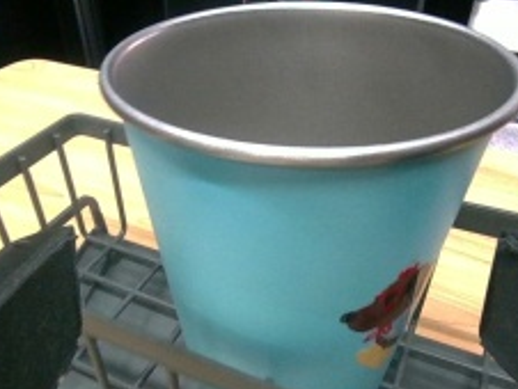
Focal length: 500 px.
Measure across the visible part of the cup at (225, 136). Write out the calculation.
True size ≈ 7.8 cm
Endpoints: (102, 74), (442, 245)
Apparent size = √((442 − 102)² + (245 − 74)²) = 381 px
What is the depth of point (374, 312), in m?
0.11
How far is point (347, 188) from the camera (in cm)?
7.9
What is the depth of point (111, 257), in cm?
23.5
